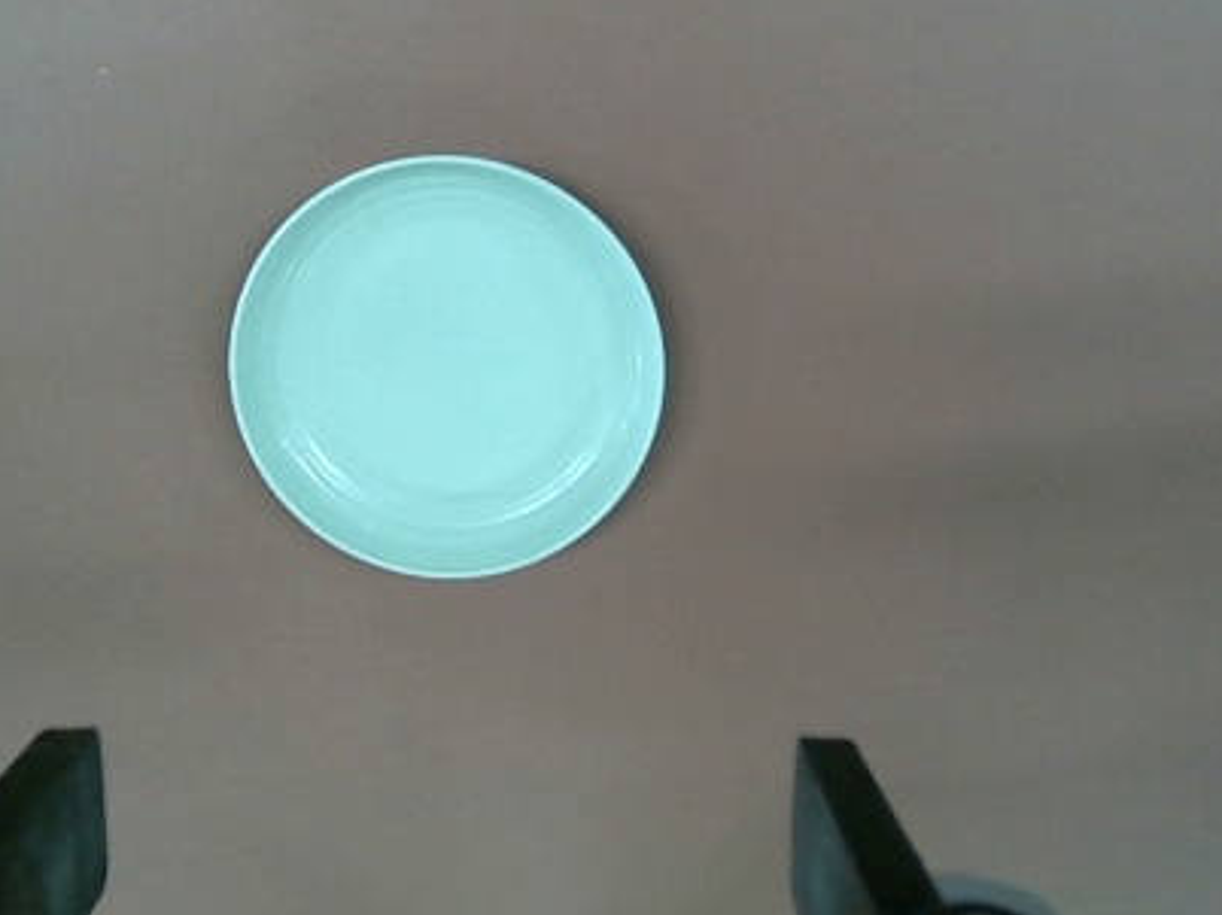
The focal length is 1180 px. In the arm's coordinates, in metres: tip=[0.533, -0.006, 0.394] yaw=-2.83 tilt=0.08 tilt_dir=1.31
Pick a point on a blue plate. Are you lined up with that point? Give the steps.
Blue plate: at (445, 329)
Where the gripper would land: (541, 311)
Offset right in the picture ≈ -0.045 m
Offset up in the picture ≈ -0.009 m
Picture right, in the arm's axes = (cos(yaw), sin(yaw)) = (cos(-2.83), sin(-2.83)) = (-0.952, -0.307)
Picture up, in the arm's axes = (-sin(yaw), cos(yaw)) = (0.307, -0.952)
Move = offset right * picture right + offset up * picture up = -0.045 * (-0.952, -0.307) + (-0.009) * (0.307, -0.952) = (0.040, 0.022) m
New position = tip + move = (0.533, -0.006) + (0.040, 0.022) = (0.573, 0.016) m
Distance to move = sqrt(0.040^2 + 0.022^2) = 0.046 m
Lined up (within 0.02 m)? 0.046 >= 0.02, so no
